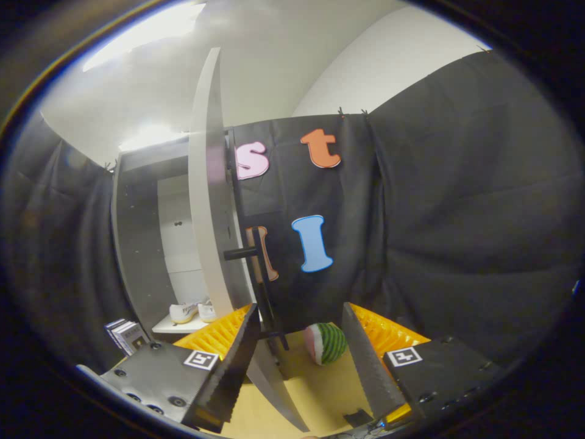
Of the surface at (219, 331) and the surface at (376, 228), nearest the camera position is the surface at (219, 331).
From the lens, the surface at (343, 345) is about 551 mm away.
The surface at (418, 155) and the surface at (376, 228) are 452 mm apart.
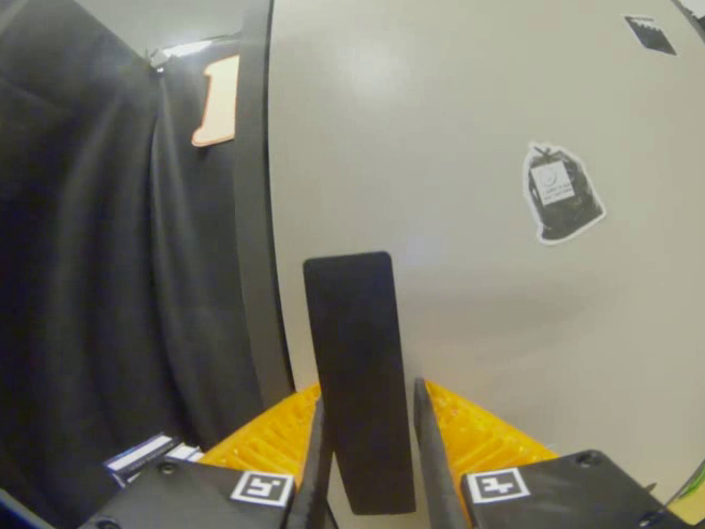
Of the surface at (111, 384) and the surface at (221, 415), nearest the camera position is the surface at (111, 384).
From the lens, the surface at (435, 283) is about 133 mm away.
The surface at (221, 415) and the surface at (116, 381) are 272 mm apart.
